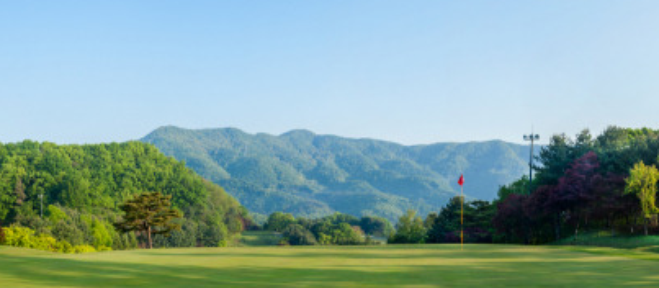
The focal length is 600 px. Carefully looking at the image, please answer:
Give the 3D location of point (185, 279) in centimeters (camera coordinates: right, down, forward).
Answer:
(-398, 372, 1607)

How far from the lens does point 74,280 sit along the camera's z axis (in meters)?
15.1

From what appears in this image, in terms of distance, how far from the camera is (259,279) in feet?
53.4

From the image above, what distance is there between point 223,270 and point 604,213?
48082mm

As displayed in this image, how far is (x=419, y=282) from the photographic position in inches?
620

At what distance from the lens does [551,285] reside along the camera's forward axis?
50.6 feet

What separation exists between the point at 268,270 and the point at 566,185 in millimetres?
41950

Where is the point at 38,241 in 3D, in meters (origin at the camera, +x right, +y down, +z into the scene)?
(-30.59, 10.21, 59.89)

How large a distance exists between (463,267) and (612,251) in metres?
15.6

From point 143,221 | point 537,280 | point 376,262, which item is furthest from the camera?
point 143,221

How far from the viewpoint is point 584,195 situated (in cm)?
5257

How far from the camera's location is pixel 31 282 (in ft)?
47.1

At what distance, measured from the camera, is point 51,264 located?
1940 centimetres

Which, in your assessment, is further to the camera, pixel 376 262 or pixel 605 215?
pixel 605 215

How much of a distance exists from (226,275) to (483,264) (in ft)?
34.4

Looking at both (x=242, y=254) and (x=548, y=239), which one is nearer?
(x=242, y=254)

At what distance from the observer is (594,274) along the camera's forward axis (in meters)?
18.8

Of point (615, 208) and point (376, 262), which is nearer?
point (376, 262)

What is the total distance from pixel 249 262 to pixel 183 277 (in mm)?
6278

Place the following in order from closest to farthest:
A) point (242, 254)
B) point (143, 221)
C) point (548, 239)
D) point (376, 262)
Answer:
point (376, 262) → point (242, 254) → point (143, 221) → point (548, 239)

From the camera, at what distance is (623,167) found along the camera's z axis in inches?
2213

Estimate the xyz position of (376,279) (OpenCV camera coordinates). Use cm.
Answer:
(129, 376, 1673)

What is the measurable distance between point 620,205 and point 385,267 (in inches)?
1518
